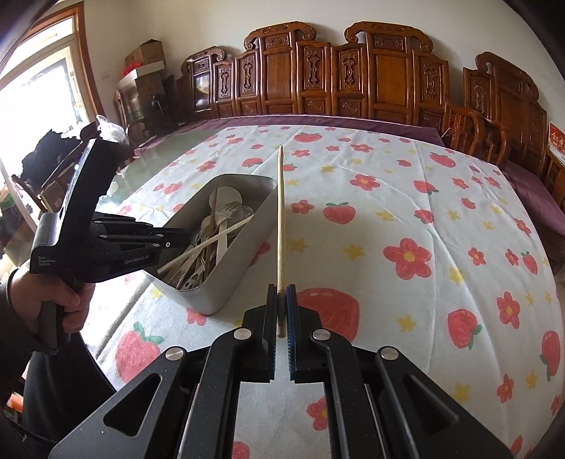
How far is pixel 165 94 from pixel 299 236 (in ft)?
6.77

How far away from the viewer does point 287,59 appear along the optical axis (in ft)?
3.39

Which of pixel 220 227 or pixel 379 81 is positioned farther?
pixel 379 81

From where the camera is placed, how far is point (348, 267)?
25.0 centimetres

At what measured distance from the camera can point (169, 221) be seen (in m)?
0.28

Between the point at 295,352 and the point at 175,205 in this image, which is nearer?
the point at 295,352

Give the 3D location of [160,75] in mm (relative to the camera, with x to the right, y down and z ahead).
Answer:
(-1141, -1539, 1384)

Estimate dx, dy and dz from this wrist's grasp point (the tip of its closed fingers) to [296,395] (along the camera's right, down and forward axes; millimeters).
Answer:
(12, 104, 28)

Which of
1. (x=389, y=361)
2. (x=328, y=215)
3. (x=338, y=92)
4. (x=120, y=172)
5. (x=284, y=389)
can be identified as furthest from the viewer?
(x=338, y=92)

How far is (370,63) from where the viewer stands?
84.9cm

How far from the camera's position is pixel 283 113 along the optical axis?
126.0 centimetres

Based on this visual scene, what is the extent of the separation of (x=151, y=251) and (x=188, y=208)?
0.508 feet

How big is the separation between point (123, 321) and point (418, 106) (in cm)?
143.1

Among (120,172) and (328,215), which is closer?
(328,215)

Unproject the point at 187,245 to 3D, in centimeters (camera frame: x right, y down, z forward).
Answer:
(-11.1, 0.8, 24.1)

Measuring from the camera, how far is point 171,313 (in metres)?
0.23

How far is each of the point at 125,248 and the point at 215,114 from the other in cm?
170.8

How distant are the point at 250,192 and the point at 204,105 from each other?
1628 millimetres

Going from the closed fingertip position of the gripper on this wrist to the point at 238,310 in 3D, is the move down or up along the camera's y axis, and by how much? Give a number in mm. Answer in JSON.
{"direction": "down", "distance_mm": 43}

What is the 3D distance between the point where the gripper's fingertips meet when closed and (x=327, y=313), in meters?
0.10

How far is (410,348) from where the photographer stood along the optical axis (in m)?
0.17

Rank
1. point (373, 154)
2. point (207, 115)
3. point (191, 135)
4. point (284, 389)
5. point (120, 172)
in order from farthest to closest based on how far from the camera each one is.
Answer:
point (207, 115) → point (191, 135) → point (120, 172) → point (373, 154) → point (284, 389)

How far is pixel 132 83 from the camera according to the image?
117.8cm

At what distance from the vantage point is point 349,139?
0.53 m

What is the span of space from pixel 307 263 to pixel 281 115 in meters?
1.24

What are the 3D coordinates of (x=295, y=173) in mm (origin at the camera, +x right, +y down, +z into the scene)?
(27, -130, 422)

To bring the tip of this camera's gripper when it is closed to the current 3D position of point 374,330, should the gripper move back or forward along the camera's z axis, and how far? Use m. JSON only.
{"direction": "forward", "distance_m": 0.061}
